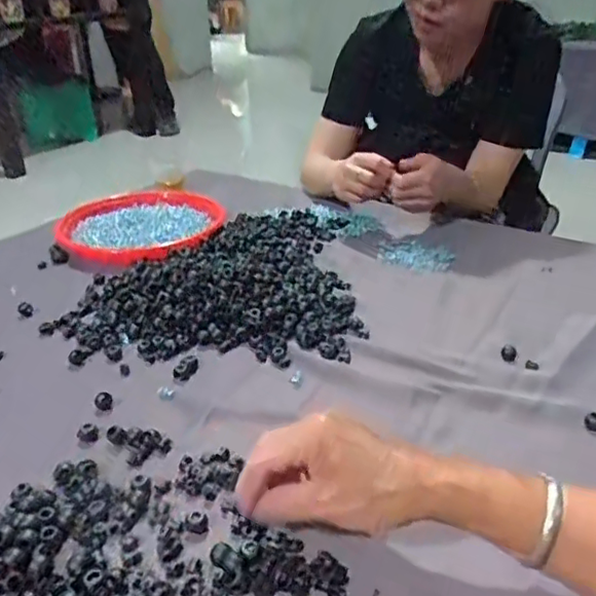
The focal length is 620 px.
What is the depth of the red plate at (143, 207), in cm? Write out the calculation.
Opposite edges: (55, 242), (225, 210)
True span ≈ 24.7 cm
Span in pixels = √((225 − 55)² + (242 − 210)²) = 173 px
Depth = focal length × true span ÷ span in pixels = 620 × 24.7 ÷ 173 = 88.5 cm
